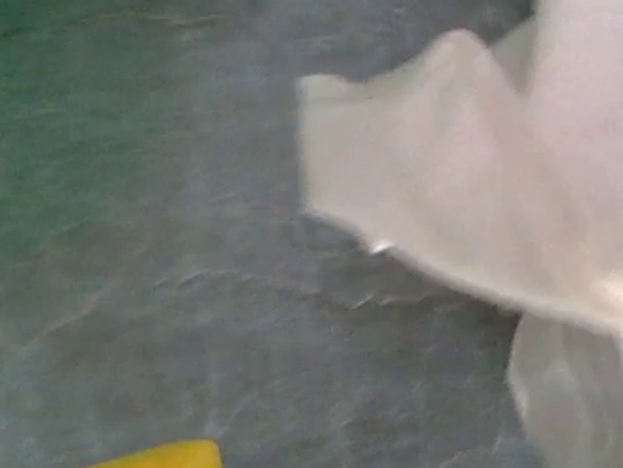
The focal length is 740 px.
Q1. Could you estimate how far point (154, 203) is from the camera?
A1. approx. 0.213 meters

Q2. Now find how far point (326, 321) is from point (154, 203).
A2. approx. 0.058 meters

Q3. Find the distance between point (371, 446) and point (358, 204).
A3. approx. 0.083 meters

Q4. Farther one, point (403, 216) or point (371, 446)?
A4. point (371, 446)

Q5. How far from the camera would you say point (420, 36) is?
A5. approx. 0.194 meters

